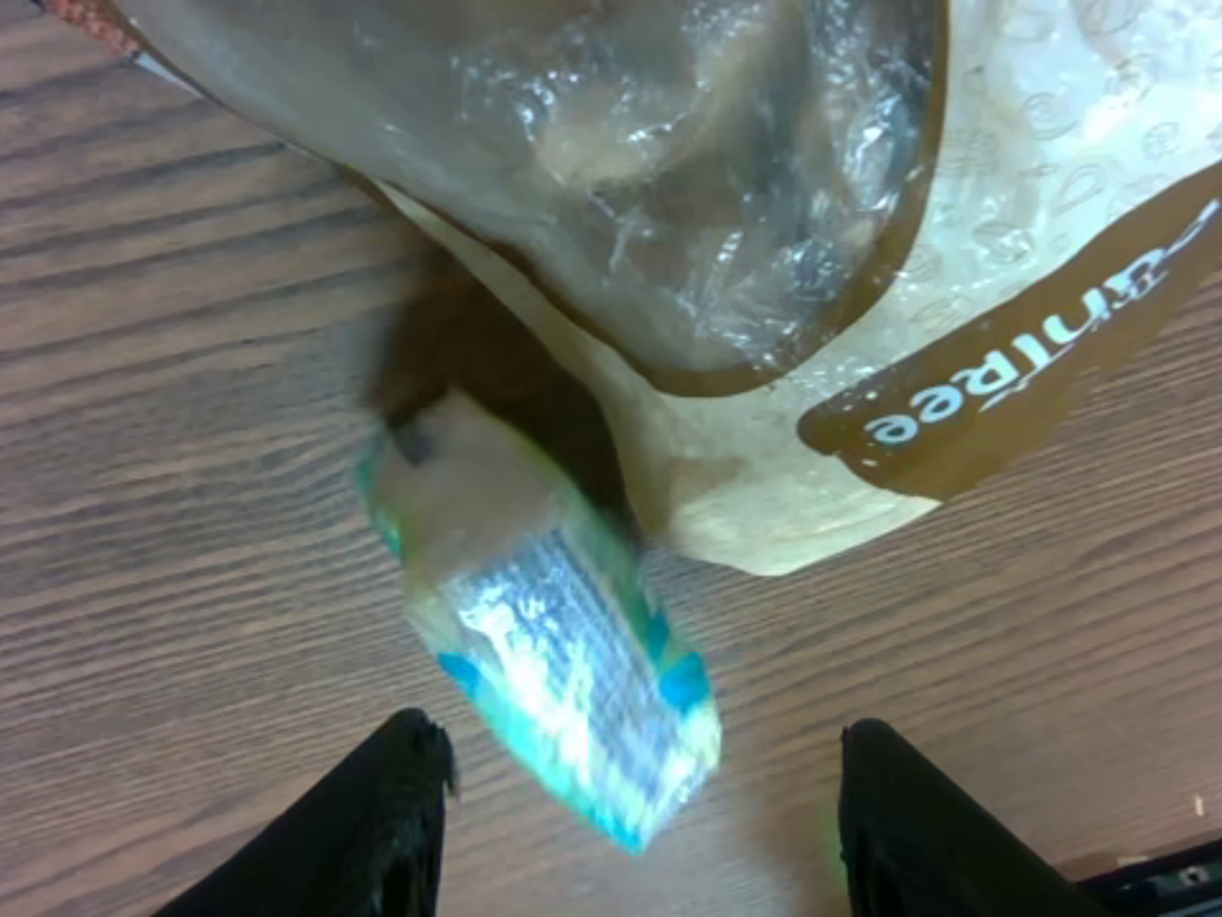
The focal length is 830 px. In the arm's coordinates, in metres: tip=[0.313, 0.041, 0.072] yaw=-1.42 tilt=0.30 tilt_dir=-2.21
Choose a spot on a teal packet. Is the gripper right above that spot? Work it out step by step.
Teal packet: at (535, 615)
Spot straight below the gripper: (608, 533)
Offset right in the picture ≈ -0.013 m
Offset up in the picture ≈ -0.006 m
Picture right, in the arm's axes = (cos(yaw), sin(yaw)) = (cos(-1.42), sin(-1.42)) = (0.150, -0.989)
Picture up, in the arm's axes = (-sin(yaw), cos(yaw)) = (0.989, 0.150)
Move = offset right * picture right + offset up * picture up = -0.013 * (0.150, -0.989) + (-0.006) * (0.989, 0.150) = (-0.008, 0.012) m
Target = tip + move = (0.313, 0.041) + (-0.008, 0.012) = (0.305, 0.053) m
Length of the move = sqrt((-0.008)^2 + 0.012^2) = 0.014 m
Lined up (within 0.02 m)? 0.014 < 0.02, so yes
